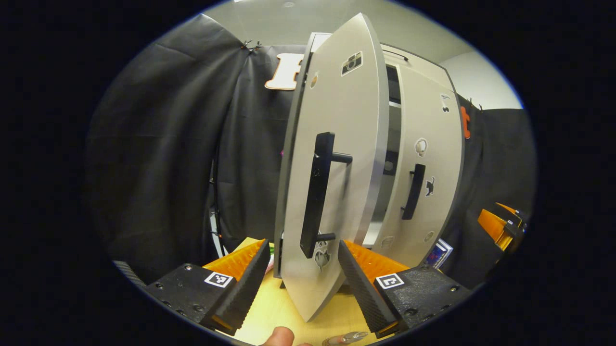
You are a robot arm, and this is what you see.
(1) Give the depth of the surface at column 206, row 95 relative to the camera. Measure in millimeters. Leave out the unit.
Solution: 466
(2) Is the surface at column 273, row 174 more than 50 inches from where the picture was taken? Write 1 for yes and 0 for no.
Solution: 0
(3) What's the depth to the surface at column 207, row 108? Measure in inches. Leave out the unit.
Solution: 20
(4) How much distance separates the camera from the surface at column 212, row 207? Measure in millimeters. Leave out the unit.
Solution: 731
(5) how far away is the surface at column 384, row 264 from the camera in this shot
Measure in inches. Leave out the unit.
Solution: 3
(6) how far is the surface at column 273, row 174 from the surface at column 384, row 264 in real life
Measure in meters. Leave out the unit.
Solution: 0.69
